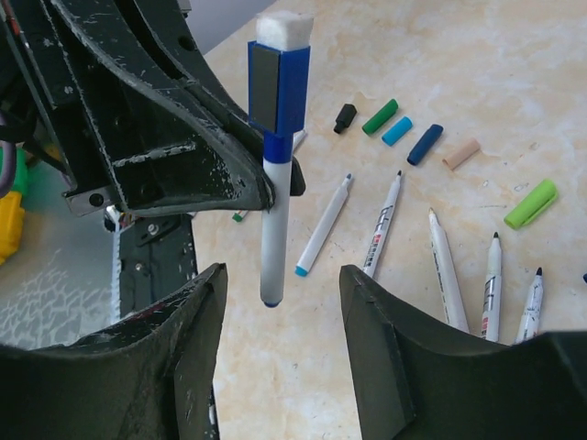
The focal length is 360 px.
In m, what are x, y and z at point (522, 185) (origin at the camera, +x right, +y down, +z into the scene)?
(0.178, -0.029, 0.277)

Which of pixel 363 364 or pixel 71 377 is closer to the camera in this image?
pixel 71 377

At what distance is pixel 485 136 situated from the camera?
0.311 meters

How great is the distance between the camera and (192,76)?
0.135 m

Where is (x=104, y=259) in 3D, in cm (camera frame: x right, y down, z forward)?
(-26.0, 5.1, 49.1)

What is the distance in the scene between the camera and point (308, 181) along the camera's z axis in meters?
0.385

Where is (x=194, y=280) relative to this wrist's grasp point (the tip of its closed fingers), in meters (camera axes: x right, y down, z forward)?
(-0.030, 0.000, -0.025)

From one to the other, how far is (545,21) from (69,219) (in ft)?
2.246

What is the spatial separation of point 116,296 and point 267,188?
0.404 m

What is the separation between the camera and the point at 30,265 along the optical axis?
0.582 metres

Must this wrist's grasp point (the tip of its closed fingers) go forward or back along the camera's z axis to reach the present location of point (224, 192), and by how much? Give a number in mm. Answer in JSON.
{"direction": "back", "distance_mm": 21}

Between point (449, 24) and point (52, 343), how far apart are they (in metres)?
0.614

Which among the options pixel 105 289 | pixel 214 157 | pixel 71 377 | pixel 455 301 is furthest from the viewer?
pixel 105 289

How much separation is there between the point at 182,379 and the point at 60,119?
12.6cm

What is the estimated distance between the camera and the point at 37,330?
1.609ft

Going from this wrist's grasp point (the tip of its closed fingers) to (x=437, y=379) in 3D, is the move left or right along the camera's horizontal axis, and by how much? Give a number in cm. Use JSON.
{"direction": "right", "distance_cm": 2.7}

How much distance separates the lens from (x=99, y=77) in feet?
0.472

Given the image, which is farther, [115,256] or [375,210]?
[115,256]

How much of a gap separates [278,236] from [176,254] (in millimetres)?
334

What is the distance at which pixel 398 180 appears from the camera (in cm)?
32.5

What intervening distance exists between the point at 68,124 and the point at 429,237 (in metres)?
0.258

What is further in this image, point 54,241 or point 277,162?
point 54,241

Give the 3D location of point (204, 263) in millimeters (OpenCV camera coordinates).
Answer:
(-99, 46, 404)

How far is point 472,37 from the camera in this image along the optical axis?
0.365 meters

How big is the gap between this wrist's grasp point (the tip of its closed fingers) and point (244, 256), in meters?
0.237

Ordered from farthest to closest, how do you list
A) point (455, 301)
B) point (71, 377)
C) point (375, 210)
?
1. point (375, 210)
2. point (455, 301)
3. point (71, 377)

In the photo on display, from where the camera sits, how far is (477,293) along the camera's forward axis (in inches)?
10.21
